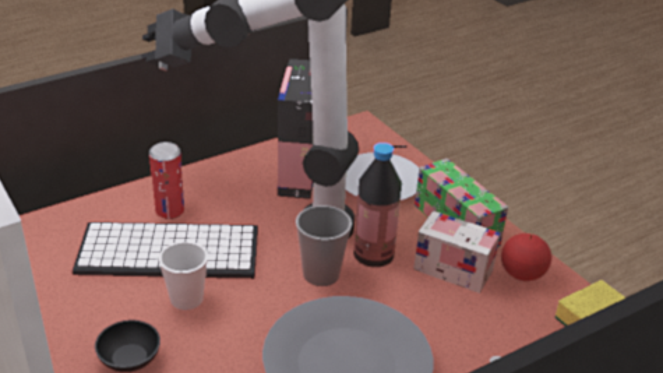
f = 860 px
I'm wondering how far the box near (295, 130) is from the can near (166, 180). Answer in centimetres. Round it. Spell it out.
twenty-four centimetres

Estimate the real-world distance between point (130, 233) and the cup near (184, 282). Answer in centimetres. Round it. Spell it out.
twenty-two centimetres

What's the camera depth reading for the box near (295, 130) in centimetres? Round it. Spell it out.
one hundred fifty centimetres

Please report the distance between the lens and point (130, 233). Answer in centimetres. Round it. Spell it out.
one hundred forty-five centimetres

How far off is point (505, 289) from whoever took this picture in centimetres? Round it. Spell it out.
one hundred forty-one centimetres

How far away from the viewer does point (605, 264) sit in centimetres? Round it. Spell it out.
two hundred forty-eight centimetres

